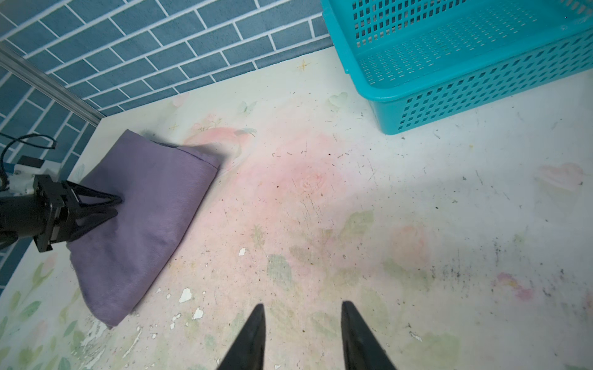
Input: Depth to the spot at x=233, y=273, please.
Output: 29.3 cm.
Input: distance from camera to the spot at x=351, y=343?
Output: 7.3 cm.
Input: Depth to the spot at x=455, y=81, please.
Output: 22.3 cm.
